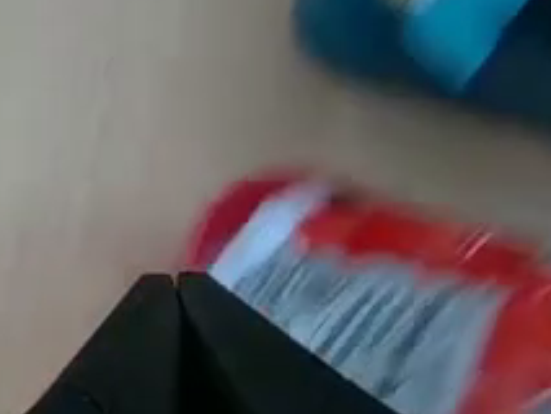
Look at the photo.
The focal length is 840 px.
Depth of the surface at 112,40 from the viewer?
About 22.8 cm.
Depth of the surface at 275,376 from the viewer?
About 7.8 cm.
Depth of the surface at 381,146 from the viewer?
About 24.8 cm.
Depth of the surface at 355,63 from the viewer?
About 23.7 cm.
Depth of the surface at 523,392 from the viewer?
About 12.7 cm.
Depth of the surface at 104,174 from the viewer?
About 22.3 cm.
